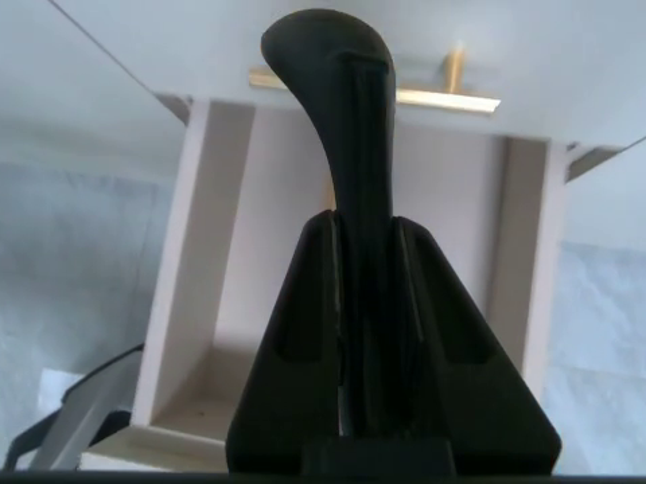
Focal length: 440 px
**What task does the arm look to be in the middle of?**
opening or closing a drawer

**Could you estimate how far the drawer at x=203, y=283 is from the camera? Answer in a sentence.**
The camera is 496 mm from the drawer at x=203, y=283.

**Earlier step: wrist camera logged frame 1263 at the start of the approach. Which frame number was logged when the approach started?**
Frame 1263 was logged at the start of the approach.

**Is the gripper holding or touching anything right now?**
It has a dark, curved piece between its jaws, but I can't tell if that's a held object or part of the gripper.

**If I drew a straight line from the spot at pixel x=78, y=214 to the drawer at x=203, y=283, how long would it be? Tell me briefly.**
Straight line: 716 mm.

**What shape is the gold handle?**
a long, straight bar

